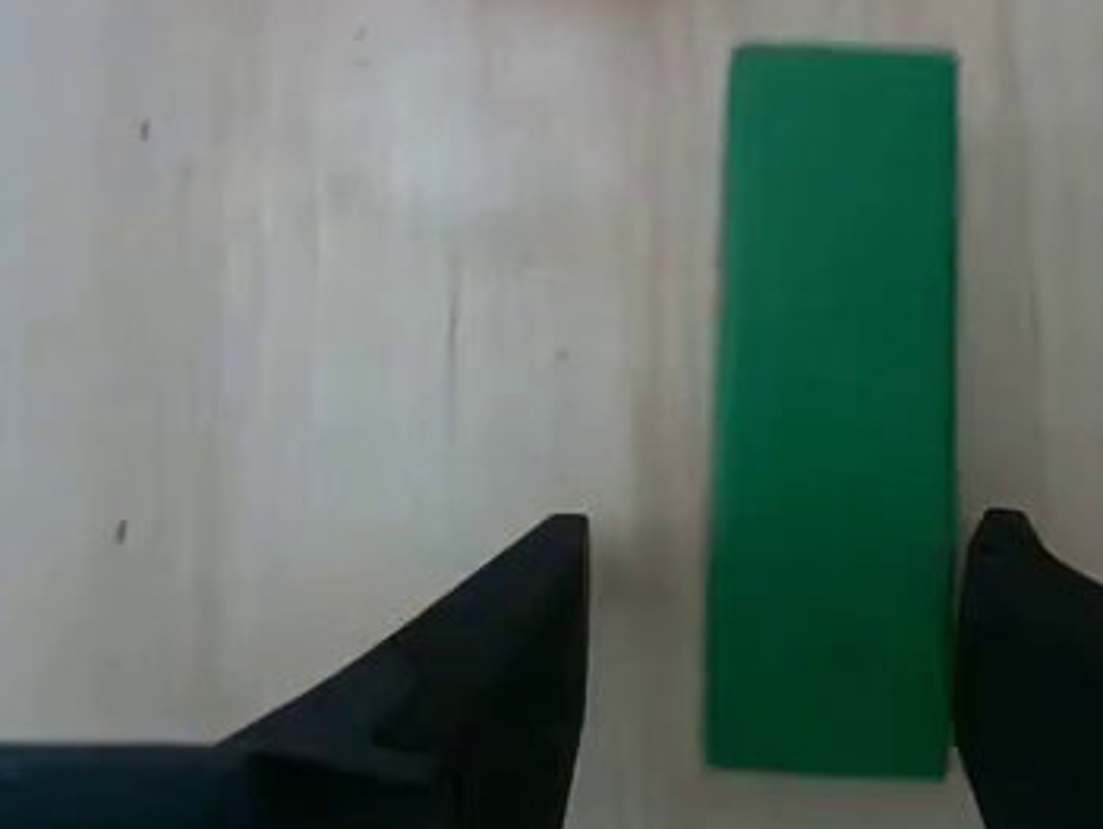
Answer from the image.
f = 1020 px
The green rectangular wooden bar located at <836, 486> — depth? Reply in plain English. -> Maybe 9.8 cm.
wondering how long the green rectangular wooden bar located at <836, 486> is
Reply in plain English. -> Maybe 7.1 cm.
Hey, how wide's the green rectangular wooden bar located at <836, 486>? Reply in plain English. -> Around 2.3 cm across.
